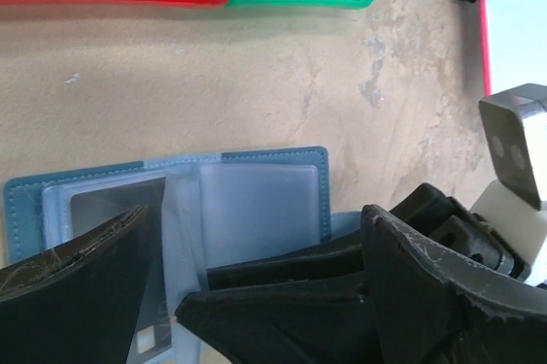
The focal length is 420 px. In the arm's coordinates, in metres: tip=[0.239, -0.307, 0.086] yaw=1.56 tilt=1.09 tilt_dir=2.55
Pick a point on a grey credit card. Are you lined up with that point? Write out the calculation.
Grey credit card: pixel (108, 204)
Where the gripper would land if it went straight down: (156, 198)
Error right in the image ≈ -0.021 m
Error up in the image ≈ -0.002 m
Image right, in the arm's axes = (cos(yaw), sin(yaw)) = (cos(1.56), sin(1.56)) = (0.011, 1.000)
Image up, in the arm's axes = (-sin(yaw), cos(yaw)) = (-1.000, 0.011)
Move = error right × image right + error up × image up = -0.021 × (0.011, 1.000) + (-0.002) × (-1.000, 0.011) = (0.002, -0.021) m
Target = tip + move = (0.239, -0.307) + (0.002, -0.021) = (0.241, -0.328) m
Length of the move = √(0.002² + (-0.021)²) = 0.021 m
Lined up (within 0.02 m)? 0.021 ≥ 0.02, so no
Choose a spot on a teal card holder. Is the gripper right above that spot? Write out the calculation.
Teal card holder: pixel (25, 208)
Where the gripper would land if it went straight down: (156, 198)
Error right in the image ≈ -0.053 m
Error up in the image ≈ -0.001 m
Image right, in the arm's axes = (cos(yaw), sin(yaw)) = (cos(1.56), sin(1.56)) = (0.011, 1.000)
Image up, in the arm's axes = (-sin(yaw), cos(yaw)) = (-1.000, 0.011)
Move = error right × image right + error up × image up = -0.053 × (0.011, 1.000) + (-0.001) × (-1.000, 0.011) = (0.000, -0.053) m
Target = tip + move = (0.239, -0.307) + (0.000, -0.053) = (0.239, -0.360) m
Length of the move = √(0.000² + (-0.053)²) = 0.053 m
Lined up (within 0.02 m)? 0.053 ≥ 0.02, so no
